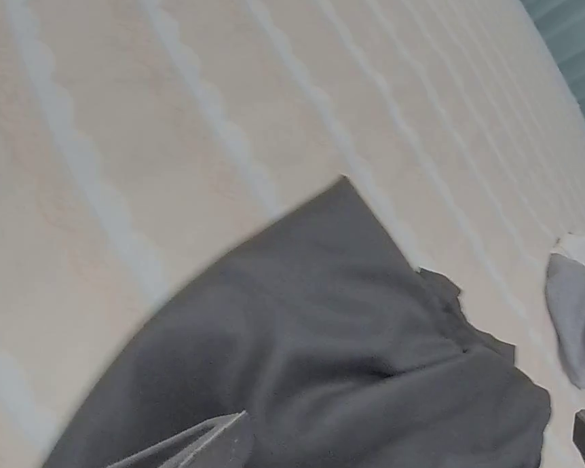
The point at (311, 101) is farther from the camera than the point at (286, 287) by 6.5 centimetres.
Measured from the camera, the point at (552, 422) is 26.8 centimetres away.
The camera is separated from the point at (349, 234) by 20.7 centimetres.
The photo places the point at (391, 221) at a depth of 24.3 centimetres.
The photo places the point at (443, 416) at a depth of 19.0 centimetres.
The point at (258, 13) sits 24.3 centimetres from the camera.
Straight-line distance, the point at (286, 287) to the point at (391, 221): 10.5 centimetres.
